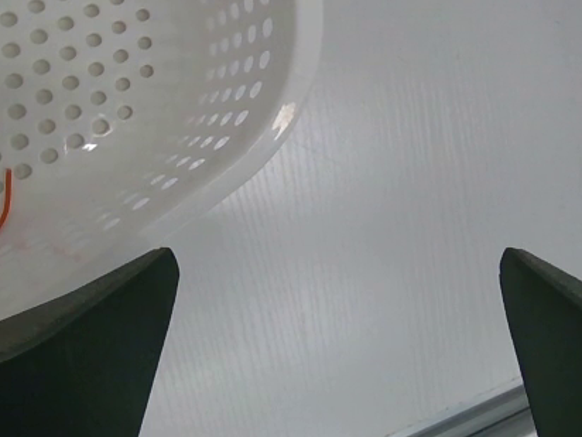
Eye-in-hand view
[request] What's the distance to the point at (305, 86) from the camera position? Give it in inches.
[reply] roughly 7.5 in
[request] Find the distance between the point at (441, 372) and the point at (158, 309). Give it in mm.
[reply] roughly 236 mm
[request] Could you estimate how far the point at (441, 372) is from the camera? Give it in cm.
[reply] roughly 33.0 cm
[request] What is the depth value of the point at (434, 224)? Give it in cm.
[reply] roughly 31.7 cm
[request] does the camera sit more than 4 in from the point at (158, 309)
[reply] yes
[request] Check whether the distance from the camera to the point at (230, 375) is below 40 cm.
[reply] yes
